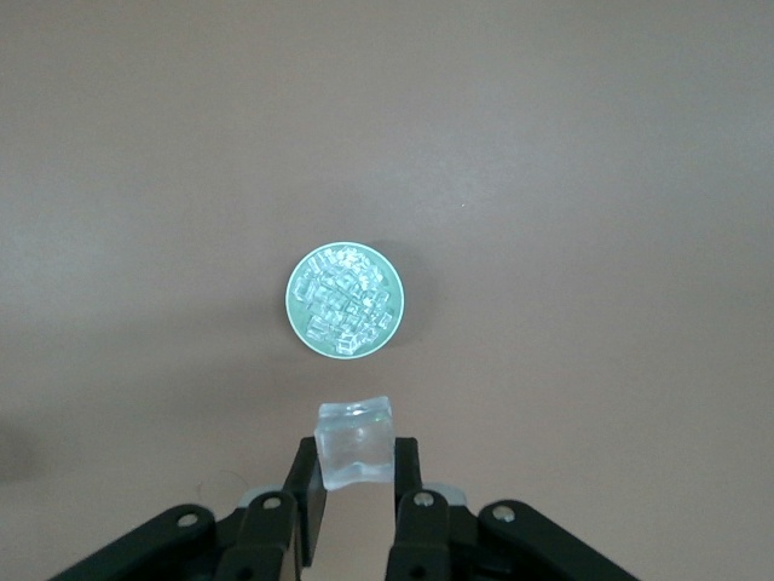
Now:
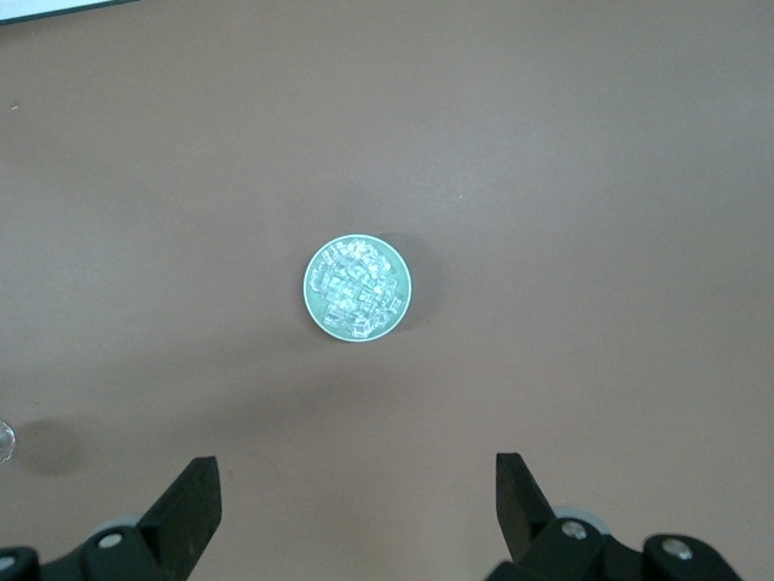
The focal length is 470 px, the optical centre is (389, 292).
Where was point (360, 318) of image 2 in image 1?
[347, 333]
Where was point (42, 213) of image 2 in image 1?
[1, 196]
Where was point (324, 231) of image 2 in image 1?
[313, 234]
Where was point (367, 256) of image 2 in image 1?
[357, 265]
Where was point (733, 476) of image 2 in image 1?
[733, 518]
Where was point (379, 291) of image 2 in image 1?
[368, 303]
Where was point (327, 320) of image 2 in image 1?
[310, 332]
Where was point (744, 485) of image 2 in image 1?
[744, 529]
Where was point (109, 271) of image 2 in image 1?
[74, 264]
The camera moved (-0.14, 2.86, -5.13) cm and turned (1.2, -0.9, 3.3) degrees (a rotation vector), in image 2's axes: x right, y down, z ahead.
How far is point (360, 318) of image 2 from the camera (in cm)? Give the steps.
Match in image 1: (347, 333)
Lens distortion: small
Corrected for the turn = (347, 333) rotated by (-1.2, 0.9, -3.3) degrees = (357, 345)
Disparity in y = 345 - 318 = 27 px
Pixels from centre = 345 - 292 = 53 px
Depth = (focal length * move down - pixels from centre * move ahead) / disparity = (470 * 2.86 - 53 * (-5.13)) / 27 = (1344.2 - (-271.89)) / 27 = 1616.09 / 27 = 59.9 cm
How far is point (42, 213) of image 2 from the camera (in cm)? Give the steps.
Match in image 1: (1, 196)
Lens distortion: small
Corrected for the turn = (1, 196) rotated by (-1.2, 0.9, -3.3) degrees = (10, 229)
Disparity in x = 10 - 42 = -32 px
Pixels from centre = 10 - 389 = -379 px
Depth = (focal length * move right - pixels from centre * move ahead) / disparity = (470 * (-0.14) - (-379) * (-5.13)) / (-32) = (-65.8 - 1944.27) / (-32) = -2010.07 / (-32) = 62.8 cm
